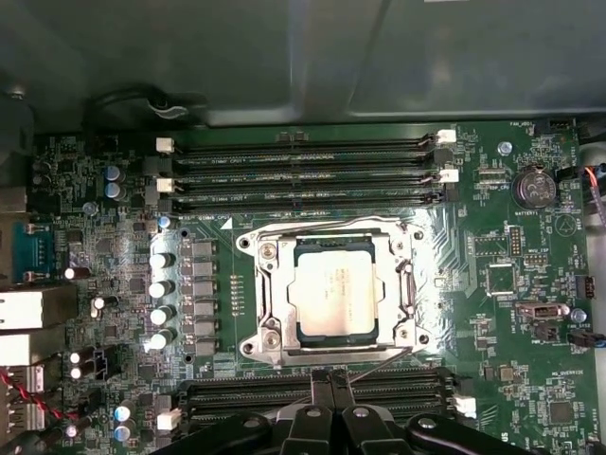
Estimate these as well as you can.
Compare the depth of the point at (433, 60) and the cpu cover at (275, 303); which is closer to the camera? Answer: The point at (433, 60) is the nearer one.
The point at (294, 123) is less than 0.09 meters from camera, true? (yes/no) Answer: no
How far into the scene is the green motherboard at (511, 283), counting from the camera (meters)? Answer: The green motherboard at (511, 283) sits about 0.205 meters away.
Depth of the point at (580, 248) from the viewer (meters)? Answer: Depth: 0.208 meters.
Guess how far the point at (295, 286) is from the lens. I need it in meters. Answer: Looks like 0.194 meters.
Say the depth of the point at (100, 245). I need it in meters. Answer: Maybe 0.198 meters.
